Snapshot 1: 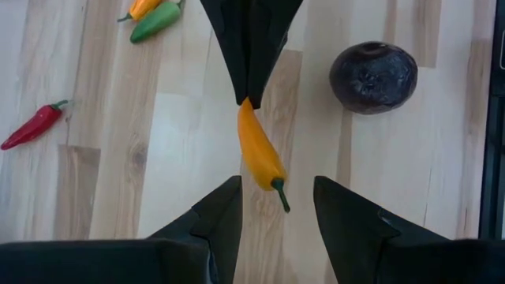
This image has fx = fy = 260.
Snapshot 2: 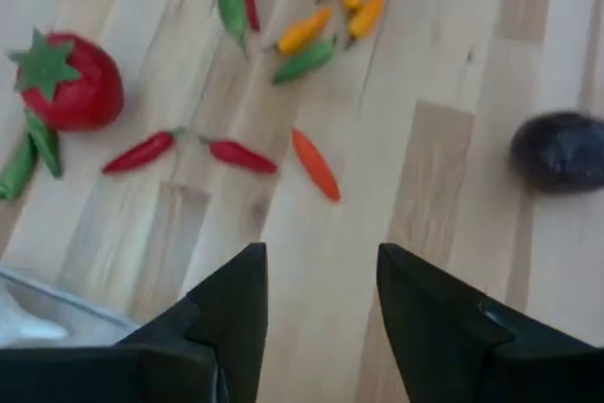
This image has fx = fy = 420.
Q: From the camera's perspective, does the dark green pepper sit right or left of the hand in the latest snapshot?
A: Left
